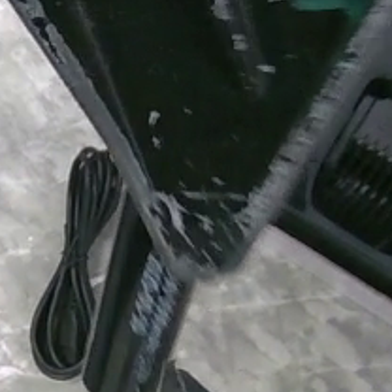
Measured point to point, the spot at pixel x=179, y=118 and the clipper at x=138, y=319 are five centimetres apart.
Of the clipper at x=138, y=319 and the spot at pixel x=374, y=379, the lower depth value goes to the clipper at x=138, y=319.
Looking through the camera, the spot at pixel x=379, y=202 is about thirty-two centimetres away.
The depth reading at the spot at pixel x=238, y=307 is thirty-six centimetres.
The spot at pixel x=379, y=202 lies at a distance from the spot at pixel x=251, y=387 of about eleven centimetres.
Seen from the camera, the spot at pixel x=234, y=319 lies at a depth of thirty-six centimetres.
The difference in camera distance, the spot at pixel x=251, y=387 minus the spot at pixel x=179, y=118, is twenty-four centimetres.
